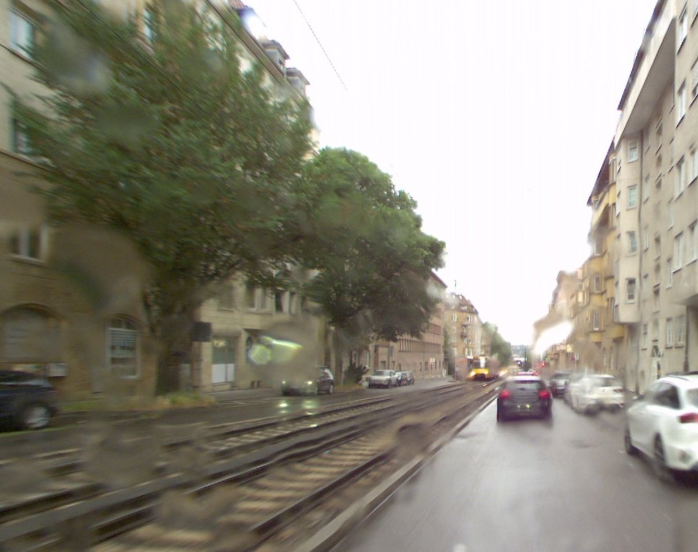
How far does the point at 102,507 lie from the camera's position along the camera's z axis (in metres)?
6.98

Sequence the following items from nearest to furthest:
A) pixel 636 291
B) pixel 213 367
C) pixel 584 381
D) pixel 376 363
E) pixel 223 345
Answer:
pixel 584 381 → pixel 636 291 → pixel 213 367 → pixel 223 345 → pixel 376 363

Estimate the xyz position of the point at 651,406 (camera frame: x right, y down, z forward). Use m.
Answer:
(4.61, 1.92, 7.79)

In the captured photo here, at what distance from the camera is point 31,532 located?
615 cm

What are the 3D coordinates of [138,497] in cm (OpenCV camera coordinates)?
(-243, 266, 751)

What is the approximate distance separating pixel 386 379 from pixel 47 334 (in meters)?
29.6

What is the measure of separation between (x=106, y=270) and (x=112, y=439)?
43.9ft

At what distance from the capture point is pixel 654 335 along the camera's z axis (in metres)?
26.1

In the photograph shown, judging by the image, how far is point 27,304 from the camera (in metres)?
22.5

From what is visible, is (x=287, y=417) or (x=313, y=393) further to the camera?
(x=313, y=393)

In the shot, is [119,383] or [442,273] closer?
[119,383]

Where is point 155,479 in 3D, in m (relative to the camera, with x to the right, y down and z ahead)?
(-2.77, 3.03, 9.26)

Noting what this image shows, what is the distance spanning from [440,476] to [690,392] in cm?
379

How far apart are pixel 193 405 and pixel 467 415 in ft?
32.9

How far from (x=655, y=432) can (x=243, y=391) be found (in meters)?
27.9

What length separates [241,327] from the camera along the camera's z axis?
35864 millimetres

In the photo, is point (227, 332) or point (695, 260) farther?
point (227, 332)

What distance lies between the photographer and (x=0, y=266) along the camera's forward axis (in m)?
21.7

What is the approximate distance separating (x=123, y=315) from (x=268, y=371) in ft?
43.8

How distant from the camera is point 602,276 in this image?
45.4 metres

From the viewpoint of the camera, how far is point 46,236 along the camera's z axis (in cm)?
2377

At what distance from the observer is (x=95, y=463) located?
34.7 feet

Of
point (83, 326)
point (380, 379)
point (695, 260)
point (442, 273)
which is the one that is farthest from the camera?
point (380, 379)
